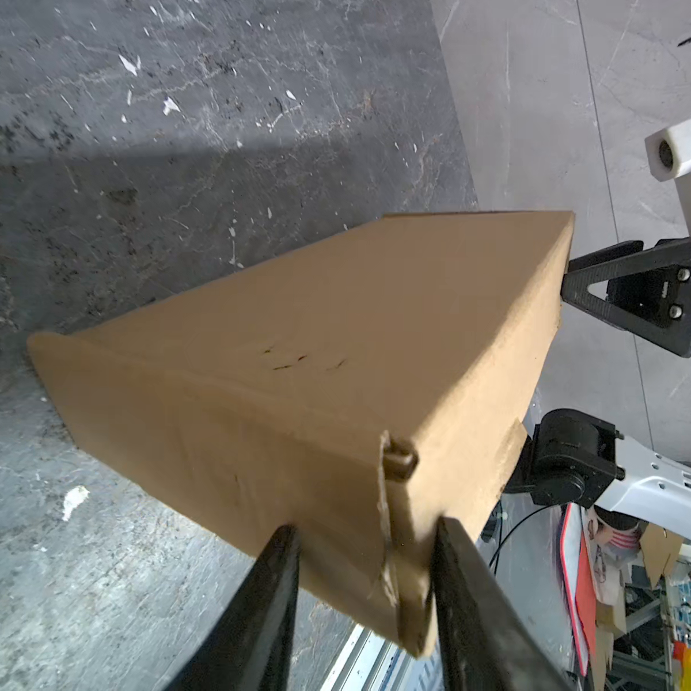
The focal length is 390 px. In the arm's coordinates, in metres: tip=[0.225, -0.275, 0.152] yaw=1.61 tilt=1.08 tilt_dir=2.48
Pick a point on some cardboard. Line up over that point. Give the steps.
Cardboard: at (315, 394)
Where the gripper would land: (124, 500)
Offset right in the image ~ -0.018 m (measured parallel to the ground, though from here the point appears right of the landing spot)
Offset up in the image ~ 0.034 m
Image right, in the arm's axes = (cos(yaw), sin(yaw)) = (cos(1.61), sin(1.61)) = (-0.039, 0.999)
Image up, in the arm's axes = (-sin(yaw), cos(yaw)) = (-0.999, -0.039)
Move = offset right * image right + offset up * image up = -0.018 * (-0.039, 0.999) + 0.034 * (-0.999, -0.039) = (-0.033, -0.019) m
Target = tip + move = (0.225, -0.275) + (-0.033, -0.019) = (0.192, -0.294) m
Length of the move = sqrt((-0.033)**2 + (-0.019)**2) = 0.038 m
Lined up to begin with (within 0.02 m)? 0.038 >= 0.02, so no
